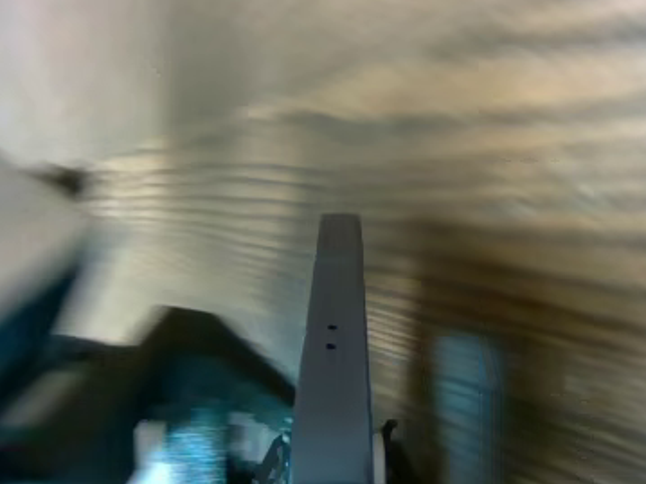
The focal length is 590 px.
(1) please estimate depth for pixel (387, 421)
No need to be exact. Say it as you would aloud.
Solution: seventeen centimetres
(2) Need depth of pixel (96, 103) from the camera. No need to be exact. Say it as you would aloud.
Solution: thirty-six centimetres
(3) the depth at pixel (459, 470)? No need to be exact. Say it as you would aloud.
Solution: fifteen centimetres
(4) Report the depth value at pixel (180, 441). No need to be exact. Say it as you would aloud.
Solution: seventeen centimetres
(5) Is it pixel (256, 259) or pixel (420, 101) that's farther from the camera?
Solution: pixel (256, 259)
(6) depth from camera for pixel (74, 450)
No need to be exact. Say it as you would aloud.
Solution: twelve centimetres
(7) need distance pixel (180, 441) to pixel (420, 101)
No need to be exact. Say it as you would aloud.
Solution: twelve centimetres
